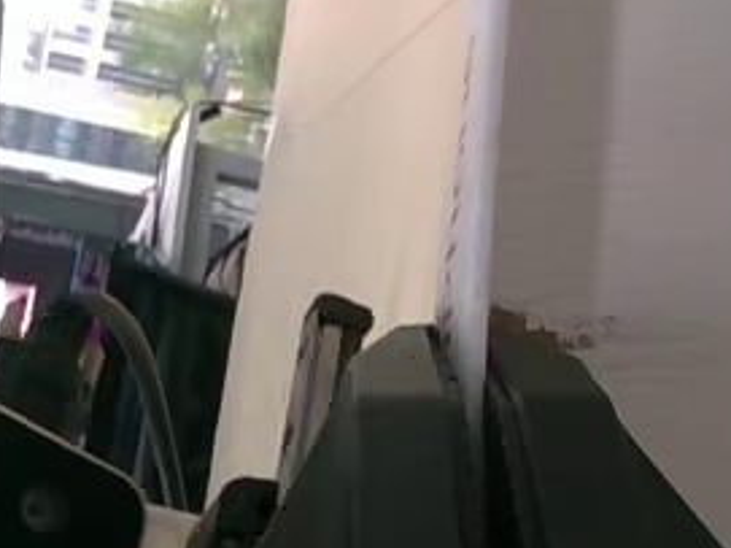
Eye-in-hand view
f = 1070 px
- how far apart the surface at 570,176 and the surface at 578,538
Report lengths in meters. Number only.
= 0.052
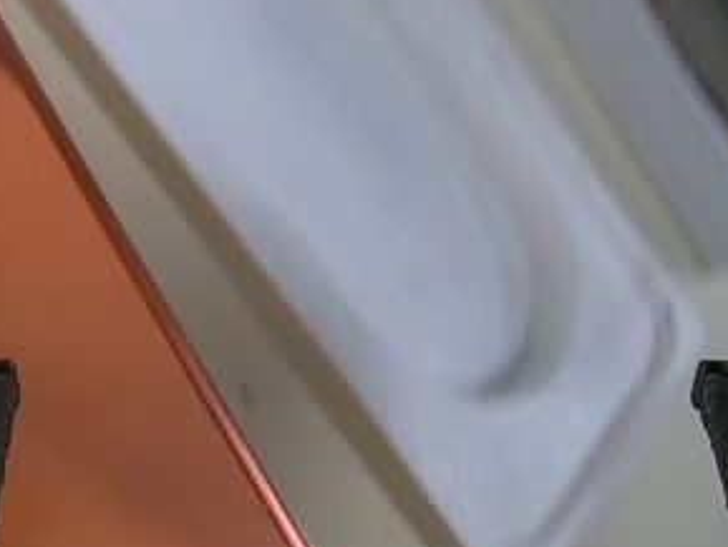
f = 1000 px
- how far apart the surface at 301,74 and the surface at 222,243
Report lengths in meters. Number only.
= 0.044
